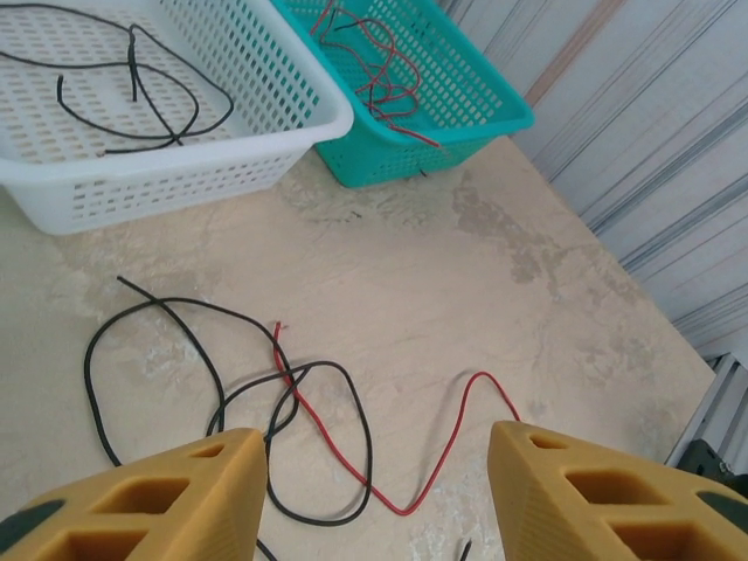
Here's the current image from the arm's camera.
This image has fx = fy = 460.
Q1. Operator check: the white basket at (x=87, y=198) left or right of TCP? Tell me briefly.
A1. My answer: left.

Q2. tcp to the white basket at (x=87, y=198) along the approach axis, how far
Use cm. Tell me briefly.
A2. I'd say 20.3 centimeters.

